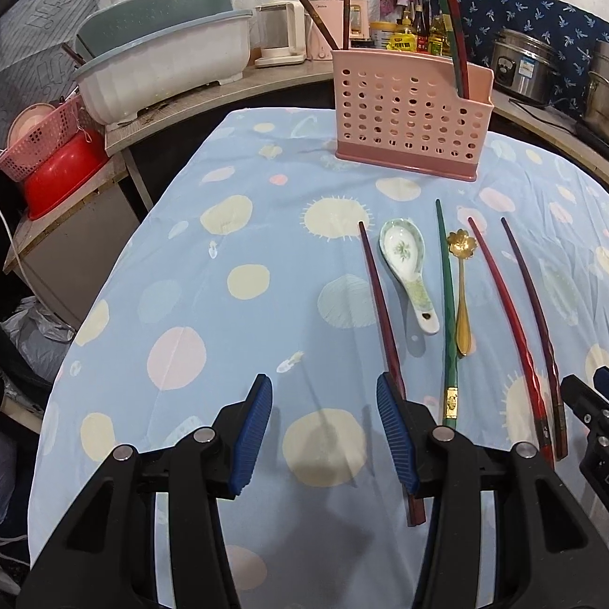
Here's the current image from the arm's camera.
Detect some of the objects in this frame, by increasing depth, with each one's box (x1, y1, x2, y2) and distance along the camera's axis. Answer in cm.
- red chopstick: [358, 222, 426, 526], 12.1 cm
- green chopstick: [436, 199, 458, 429], 15.7 cm
- gold flower spoon: [447, 229, 477, 356], 22.8 cm
- white ceramic spoon: [379, 219, 440, 335], 23.2 cm
- pink plastic basket: [333, 50, 494, 181], 26.7 cm

